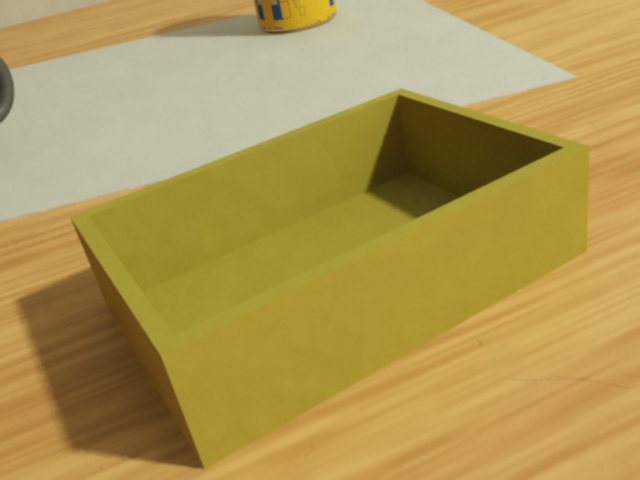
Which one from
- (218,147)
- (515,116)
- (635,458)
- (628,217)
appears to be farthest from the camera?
(218,147)

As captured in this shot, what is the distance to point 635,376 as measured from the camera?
0.191 meters

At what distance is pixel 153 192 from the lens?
257mm

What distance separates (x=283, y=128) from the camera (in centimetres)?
40.5

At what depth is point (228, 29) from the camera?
2.184 feet

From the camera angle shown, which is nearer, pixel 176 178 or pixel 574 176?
pixel 574 176

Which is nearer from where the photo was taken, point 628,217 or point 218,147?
point 628,217

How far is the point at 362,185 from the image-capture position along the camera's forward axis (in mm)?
308

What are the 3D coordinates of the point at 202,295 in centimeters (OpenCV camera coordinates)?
(-4.5, 2.1, 26.0)

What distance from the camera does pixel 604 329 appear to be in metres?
0.209

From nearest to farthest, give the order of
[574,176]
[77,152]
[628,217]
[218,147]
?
[574,176] → [628,217] → [218,147] → [77,152]

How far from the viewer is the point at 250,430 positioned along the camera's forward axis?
193mm

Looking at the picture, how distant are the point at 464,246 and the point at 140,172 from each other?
0.232 meters

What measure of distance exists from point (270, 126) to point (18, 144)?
189 mm

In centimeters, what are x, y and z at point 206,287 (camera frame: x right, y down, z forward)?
(-4.4, 1.9, 26.5)

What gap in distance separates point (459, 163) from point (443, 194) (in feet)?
0.062

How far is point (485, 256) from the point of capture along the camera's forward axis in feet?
0.715

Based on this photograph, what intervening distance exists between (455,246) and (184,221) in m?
0.113

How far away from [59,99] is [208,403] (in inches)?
17.48

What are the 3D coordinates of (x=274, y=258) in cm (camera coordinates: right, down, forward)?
(-1.8, 0.7, 27.4)

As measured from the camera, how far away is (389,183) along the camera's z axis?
31.3cm

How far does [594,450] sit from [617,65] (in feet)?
0.967
